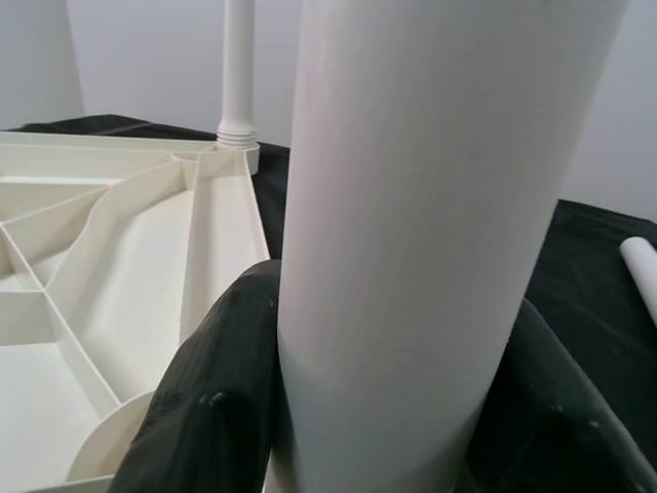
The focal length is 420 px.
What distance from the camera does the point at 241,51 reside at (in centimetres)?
45.3

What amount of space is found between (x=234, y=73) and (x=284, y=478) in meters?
0.47

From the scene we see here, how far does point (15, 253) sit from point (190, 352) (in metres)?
0.26

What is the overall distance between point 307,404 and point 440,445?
0.068 feet

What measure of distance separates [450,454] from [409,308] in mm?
27

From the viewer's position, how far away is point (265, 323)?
64 millimetres

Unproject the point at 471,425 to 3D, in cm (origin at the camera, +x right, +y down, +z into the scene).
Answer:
(2.2, 2.8, 6.3)

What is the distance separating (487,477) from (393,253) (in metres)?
0.04

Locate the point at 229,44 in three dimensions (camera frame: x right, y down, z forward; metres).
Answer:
(-0.111, -0.217, 0.449)

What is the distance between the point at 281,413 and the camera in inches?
2.50

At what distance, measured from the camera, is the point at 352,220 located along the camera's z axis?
5.2 cm

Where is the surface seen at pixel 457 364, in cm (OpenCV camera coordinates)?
(1.7, 1.6, 5.5)

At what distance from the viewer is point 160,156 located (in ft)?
1.48

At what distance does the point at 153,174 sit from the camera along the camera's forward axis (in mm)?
400

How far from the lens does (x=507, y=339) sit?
0.06 metres

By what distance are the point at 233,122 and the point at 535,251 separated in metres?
0.47

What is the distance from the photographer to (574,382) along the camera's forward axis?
0.06 metres

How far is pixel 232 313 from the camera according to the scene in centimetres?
6.4
